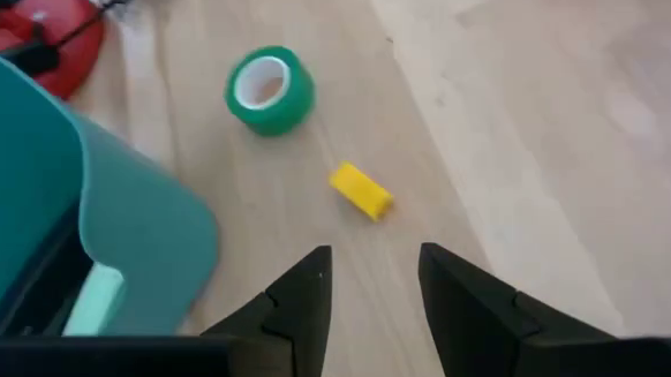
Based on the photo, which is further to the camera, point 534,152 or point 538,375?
point 534,152

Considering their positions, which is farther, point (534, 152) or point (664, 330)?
point (534, 152)

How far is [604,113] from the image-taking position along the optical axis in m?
0.207

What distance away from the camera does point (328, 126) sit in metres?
0.267

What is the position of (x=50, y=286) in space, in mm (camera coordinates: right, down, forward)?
(-188, 65, 244)

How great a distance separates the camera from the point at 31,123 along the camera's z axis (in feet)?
0.794

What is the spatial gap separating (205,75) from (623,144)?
0.306 metres

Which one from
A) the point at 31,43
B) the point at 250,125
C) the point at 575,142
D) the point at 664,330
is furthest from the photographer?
the point at 31,43

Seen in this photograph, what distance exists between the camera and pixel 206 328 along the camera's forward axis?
0.818 feet

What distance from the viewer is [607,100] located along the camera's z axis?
20.9 cm

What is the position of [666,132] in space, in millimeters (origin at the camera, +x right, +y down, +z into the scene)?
(175, -30, 194)

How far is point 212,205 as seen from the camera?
28.0 cm

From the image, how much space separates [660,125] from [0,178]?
1.335ft

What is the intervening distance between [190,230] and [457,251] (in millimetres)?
159

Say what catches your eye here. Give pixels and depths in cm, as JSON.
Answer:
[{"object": "small yellow block", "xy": [361, 191], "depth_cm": 22.1}]

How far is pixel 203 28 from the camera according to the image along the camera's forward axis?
0.346 meters

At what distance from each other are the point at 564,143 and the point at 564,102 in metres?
0.026

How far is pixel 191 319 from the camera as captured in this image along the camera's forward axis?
0.833ft
